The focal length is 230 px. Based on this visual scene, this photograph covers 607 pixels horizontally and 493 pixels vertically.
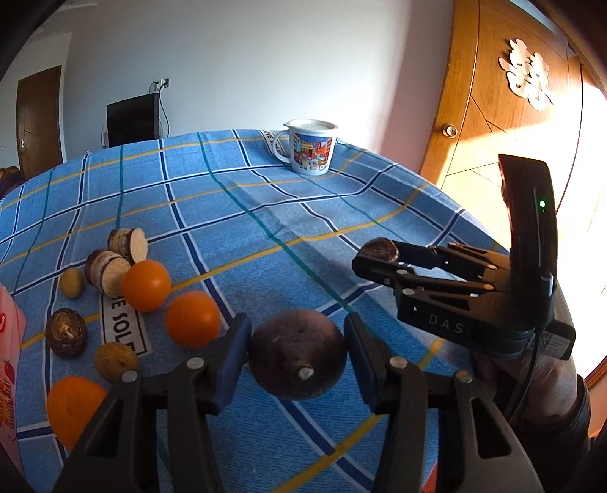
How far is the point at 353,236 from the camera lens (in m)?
0.264

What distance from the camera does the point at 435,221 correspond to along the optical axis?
30.1cm

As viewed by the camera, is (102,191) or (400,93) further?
(400,93)

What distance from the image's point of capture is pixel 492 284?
0.112 meters

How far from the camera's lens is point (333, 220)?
0.278 m

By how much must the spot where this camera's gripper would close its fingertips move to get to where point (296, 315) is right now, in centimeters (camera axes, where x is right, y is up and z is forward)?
(0.0, 0.8, -2.2)

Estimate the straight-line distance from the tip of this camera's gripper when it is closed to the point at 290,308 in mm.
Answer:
35

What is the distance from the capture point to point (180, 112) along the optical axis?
1175mm

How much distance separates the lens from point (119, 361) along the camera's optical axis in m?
0.090

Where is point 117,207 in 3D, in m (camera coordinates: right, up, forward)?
(-0.247, 0.071, 0.243)

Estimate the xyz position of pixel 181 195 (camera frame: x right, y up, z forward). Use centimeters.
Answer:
(-16.0, 8.9, 28.5)

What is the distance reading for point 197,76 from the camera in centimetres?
100.4

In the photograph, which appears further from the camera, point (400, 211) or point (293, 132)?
point (293, 132)

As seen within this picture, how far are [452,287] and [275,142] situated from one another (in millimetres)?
392

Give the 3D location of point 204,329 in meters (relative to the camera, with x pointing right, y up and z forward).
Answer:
(-0.052, -0.039, 0.119)

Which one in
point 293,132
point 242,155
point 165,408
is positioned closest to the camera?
point 165,408

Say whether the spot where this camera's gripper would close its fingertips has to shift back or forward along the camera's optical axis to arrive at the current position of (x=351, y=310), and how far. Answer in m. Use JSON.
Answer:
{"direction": "forward", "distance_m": 0.038}

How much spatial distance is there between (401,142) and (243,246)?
100.3cm

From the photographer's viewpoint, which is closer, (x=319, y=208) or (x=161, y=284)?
(x=161, y=284)

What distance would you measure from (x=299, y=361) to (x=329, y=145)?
391 millimetres

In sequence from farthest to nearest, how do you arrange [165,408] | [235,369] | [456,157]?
[456,157] > [235,369] > [165,408]

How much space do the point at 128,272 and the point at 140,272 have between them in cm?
1.2

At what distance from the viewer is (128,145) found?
0.981ft

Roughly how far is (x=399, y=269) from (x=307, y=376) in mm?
104

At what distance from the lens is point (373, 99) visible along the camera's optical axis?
2.756 feet

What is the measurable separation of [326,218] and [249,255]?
0.386ft

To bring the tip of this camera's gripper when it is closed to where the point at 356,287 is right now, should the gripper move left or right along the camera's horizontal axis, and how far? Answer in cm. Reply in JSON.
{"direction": "right", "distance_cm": 4.9}
